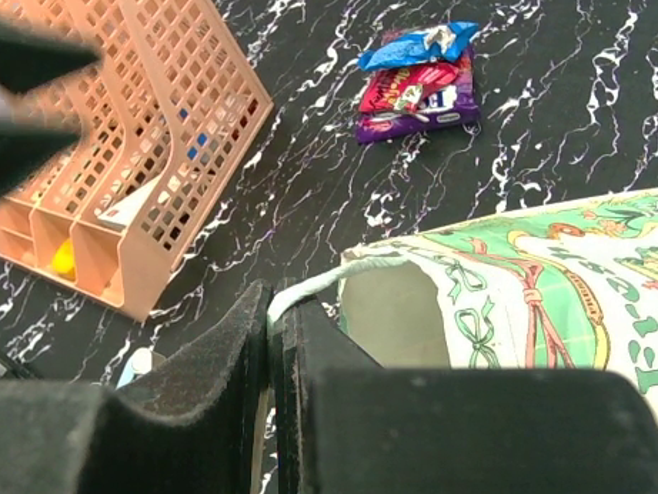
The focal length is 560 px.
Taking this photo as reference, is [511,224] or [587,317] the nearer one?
[587,317]

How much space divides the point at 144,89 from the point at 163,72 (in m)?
0.09

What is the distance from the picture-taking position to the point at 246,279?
59.2cm

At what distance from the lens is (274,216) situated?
2.040ft

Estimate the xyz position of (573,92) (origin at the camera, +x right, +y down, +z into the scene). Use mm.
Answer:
(245, -156, 566)

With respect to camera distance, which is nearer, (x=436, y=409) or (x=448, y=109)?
(x=436, y=409)

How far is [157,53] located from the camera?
543 millimetres

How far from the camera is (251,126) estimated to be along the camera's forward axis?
69.3 centimetres

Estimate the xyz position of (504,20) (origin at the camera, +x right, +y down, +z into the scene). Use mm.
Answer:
(204, -264, 649)

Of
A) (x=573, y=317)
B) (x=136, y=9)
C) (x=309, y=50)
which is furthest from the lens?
(x=309, y=50)

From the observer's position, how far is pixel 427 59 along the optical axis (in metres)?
0.57

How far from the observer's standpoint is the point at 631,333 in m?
0.24

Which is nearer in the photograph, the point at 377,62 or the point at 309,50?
the point at 377,62

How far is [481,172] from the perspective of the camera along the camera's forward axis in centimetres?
55.6

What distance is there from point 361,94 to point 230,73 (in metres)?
0.16

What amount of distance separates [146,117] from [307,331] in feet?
2.02

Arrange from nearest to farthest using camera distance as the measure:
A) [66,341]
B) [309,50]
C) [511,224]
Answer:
[511,224] < [66,341] < [309,50]

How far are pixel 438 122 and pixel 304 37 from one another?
282 mm

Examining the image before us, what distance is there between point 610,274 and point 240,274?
402 mm

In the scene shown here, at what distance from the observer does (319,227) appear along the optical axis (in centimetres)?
59.2

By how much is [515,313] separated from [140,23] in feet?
1.50

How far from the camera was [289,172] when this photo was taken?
25.51 inches

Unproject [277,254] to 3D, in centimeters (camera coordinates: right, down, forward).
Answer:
(-5.5, 0.8, 59.4)
